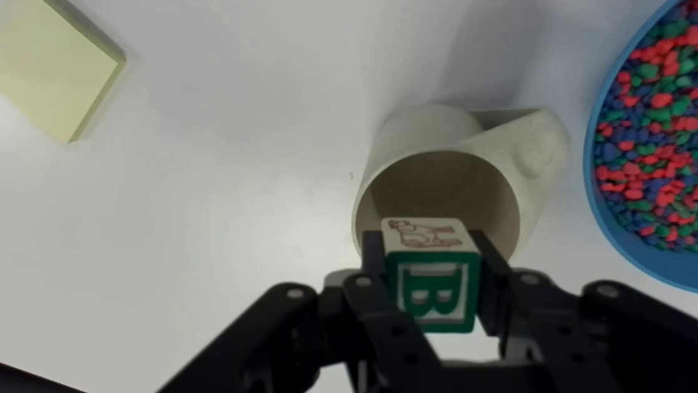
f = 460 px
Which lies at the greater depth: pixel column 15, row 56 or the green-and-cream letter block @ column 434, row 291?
Pixel column 15, row 56.
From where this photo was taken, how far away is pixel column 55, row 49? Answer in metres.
0.292 metres.
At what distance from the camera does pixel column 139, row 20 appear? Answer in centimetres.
29.1 centimetres.
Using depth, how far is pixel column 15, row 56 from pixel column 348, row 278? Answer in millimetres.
298 millimetres.
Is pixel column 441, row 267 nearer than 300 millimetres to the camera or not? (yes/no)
Yes.
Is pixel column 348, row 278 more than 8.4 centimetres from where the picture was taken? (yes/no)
Yes.
